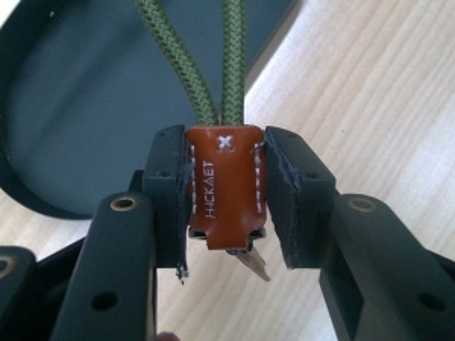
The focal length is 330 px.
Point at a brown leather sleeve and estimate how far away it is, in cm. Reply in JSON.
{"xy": [225, 149], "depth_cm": 10.1}
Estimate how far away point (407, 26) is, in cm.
23.4
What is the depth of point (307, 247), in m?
0.08
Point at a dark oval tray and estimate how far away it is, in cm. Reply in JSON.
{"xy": [76, 96], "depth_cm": 24.5}
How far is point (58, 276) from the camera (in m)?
0.07
